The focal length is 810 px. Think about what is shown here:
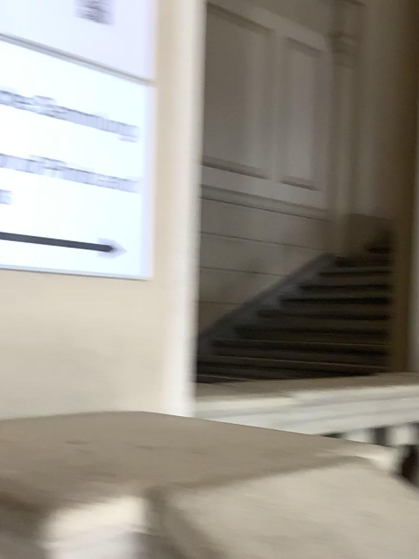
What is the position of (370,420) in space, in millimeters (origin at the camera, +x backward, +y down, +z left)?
(-1928, 340, -392)

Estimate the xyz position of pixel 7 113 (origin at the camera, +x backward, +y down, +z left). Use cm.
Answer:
(-111, -22, 27)

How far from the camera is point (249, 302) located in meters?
1.36

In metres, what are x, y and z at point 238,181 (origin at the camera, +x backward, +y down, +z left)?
(-1.31, -0.16, -0.05)

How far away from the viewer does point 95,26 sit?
119cm

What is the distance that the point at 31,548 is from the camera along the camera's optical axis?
25.5 inches

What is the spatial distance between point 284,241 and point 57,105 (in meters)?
0.51

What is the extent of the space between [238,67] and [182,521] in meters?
0.89

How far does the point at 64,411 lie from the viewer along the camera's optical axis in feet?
3.65

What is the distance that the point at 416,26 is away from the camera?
308 centimetres

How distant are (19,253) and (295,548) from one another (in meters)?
0.67

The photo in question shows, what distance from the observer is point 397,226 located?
3053 mm

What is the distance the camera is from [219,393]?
1474 mm

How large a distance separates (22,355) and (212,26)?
0.58 metres

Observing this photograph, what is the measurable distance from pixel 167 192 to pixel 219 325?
9.5 inches

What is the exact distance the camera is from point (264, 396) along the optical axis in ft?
5.34

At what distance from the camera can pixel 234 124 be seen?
1308mm
